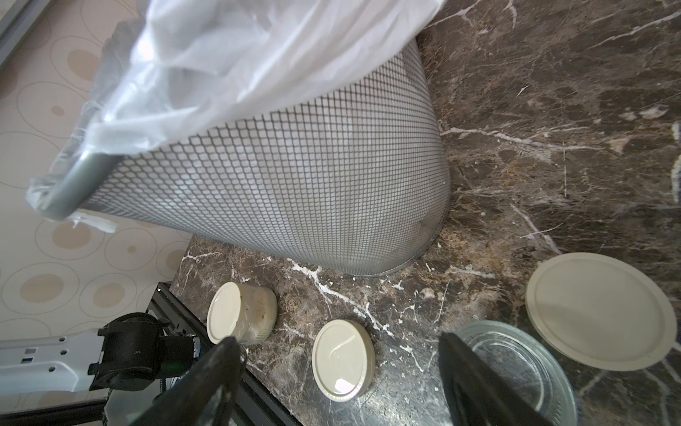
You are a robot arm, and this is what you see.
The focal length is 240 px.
Q: Is the capped jar @ (242, 313) nearer to the point the photo was taken from than the loose lid @ (600, 309)?
A: No.
Q: what is distance between the point at (391, 338) and the open jar @ (516, 354)
In metres, please.
A: Roughly 0.117 meters.
Q: What depth would a depth sensor at the camera report for the open jar @ (516, 354) in metres?
A: Roughly 0.207 meters.
Q: What distance separates the point at (597, 133) from the camera in metres?
A: Roughly 0.233 meters.
Q: If I drew a straight line from the capped jar @ (242, 313) to the loose lid @ (600, 309), how long would it be in metres?
A: Roughly 0.368 meters.
